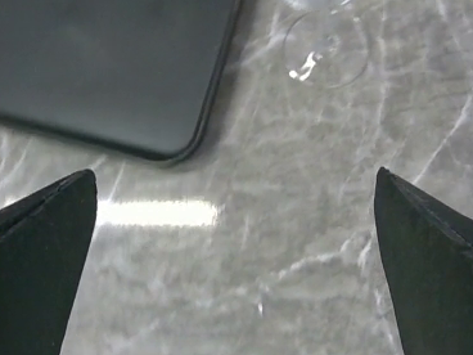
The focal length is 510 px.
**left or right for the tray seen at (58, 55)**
Left

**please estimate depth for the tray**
0.484 metres

